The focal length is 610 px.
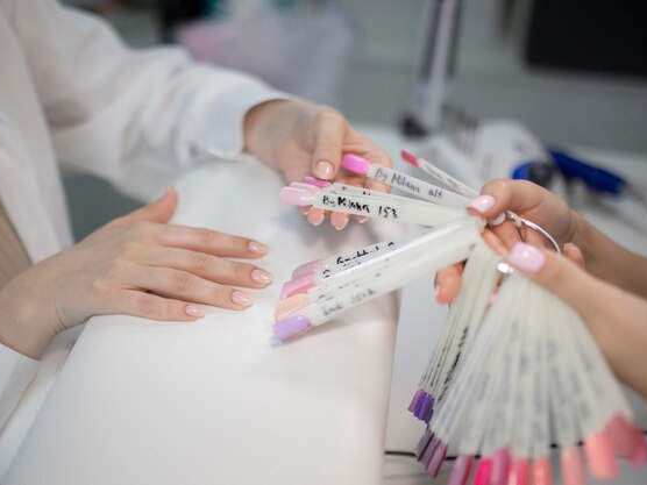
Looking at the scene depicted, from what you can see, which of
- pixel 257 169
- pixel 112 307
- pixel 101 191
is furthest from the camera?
pixel 101 191

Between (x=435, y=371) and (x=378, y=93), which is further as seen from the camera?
(x=378, y=93)

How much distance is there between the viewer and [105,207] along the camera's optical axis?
1060mm

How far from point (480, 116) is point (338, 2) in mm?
375

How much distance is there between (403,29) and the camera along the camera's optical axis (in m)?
1.27

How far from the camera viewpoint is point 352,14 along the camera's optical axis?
1271mm

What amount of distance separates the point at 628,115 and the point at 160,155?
96cm

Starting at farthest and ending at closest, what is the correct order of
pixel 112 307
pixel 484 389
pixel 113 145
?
pixel 113 145 → pixel 112 307 → pixel 484 389

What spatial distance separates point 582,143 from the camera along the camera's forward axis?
126 cm

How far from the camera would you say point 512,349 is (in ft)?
1.07

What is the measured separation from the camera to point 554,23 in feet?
3.88

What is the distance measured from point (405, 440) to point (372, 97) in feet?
3.20

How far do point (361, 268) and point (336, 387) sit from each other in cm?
8

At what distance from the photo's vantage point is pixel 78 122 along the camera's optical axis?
73cm

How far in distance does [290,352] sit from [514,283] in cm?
15

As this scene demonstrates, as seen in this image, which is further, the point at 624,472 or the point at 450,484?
the point at 624,472

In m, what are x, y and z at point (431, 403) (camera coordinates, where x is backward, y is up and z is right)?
(-0.40, -0.11, 0.07)

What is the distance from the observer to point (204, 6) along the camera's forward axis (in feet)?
4.02

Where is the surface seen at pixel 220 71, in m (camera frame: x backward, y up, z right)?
(-0.73, 0.21, -0.12)

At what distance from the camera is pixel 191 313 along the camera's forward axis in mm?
425

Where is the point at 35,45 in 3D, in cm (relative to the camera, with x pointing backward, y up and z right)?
(-66, 21, -31)

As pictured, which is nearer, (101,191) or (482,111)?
(101,191)

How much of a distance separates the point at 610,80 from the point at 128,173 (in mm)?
961
